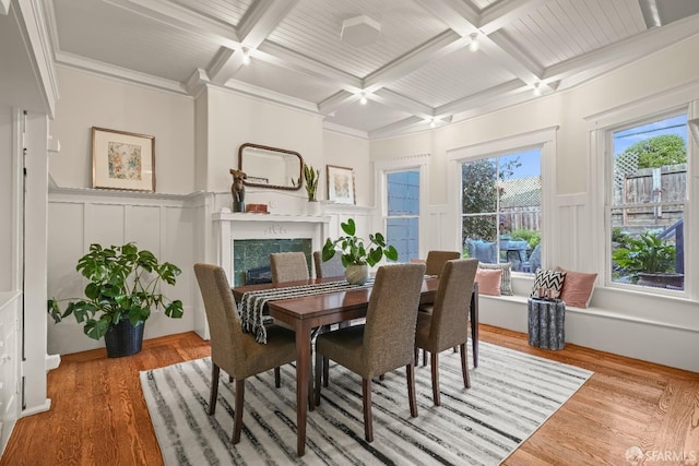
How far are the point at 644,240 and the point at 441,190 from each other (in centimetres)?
242

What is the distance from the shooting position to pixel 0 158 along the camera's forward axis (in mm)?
2104

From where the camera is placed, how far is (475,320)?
289 cm

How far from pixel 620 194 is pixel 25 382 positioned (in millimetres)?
5170

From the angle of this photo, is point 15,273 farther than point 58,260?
No

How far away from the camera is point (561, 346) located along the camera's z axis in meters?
3.36

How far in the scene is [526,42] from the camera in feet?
9.99

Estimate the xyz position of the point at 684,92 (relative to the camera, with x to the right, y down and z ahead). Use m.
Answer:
(2.83, -1.19, 2.92)

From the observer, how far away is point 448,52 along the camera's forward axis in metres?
3.13

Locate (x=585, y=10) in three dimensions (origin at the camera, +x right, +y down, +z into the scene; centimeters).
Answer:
(179, -168, 260)

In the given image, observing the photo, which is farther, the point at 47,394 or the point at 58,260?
the point at 58,260

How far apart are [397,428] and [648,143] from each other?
351 centimetres

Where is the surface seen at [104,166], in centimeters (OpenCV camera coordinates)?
(-245, -67, 345)

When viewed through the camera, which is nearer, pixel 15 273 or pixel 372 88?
pixel 15 273

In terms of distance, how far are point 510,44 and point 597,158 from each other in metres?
1.58

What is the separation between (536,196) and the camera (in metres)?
4.23

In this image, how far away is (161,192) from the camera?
374 cm

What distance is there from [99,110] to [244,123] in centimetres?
139

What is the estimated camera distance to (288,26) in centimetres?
280

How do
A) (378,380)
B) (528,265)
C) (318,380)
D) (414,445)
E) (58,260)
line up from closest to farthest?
(414,445) < (318,380) < (378,380) < (58,260) < (528,265)

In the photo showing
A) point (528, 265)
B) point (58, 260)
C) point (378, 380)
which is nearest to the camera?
point (378, 380)

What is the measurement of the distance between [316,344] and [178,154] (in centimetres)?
284

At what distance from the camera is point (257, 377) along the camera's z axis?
2.79m
